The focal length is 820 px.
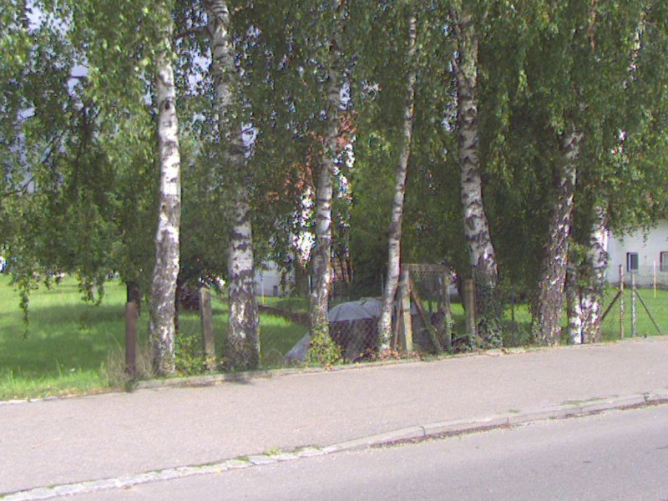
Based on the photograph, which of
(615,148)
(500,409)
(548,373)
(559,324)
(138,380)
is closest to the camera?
(500,409)

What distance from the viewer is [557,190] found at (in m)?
12.2

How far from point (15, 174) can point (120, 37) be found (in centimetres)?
636

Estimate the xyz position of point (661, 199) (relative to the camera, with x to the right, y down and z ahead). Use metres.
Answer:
(5.06, -0.76, 13.71)

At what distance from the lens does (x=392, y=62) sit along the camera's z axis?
31.4ft

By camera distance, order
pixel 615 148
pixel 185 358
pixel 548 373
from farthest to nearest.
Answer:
1. pixel 615 148
2. pixel 548 373
3. pixel 185 358

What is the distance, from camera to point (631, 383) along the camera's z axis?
8.87 metres

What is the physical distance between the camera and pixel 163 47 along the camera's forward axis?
7.06 m

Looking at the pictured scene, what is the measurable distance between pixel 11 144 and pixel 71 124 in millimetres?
1220

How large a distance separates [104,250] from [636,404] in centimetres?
2068

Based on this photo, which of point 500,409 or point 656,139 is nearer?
point 500,409

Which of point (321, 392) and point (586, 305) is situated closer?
point (321, 392)

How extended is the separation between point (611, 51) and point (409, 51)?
300 cm

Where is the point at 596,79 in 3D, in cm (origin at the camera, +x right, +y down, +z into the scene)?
(307, -195, 1031)

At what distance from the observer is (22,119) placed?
11.3m

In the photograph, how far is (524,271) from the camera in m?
13.0

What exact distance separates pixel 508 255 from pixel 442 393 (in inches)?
235

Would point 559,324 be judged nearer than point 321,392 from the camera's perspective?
No

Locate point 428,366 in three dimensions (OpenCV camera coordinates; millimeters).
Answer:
(1054, 1285, 9667)

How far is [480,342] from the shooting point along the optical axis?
11.7 meters

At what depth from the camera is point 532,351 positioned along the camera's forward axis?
11100 millimetres

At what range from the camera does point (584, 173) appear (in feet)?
40.7

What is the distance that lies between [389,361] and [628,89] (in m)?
4.06
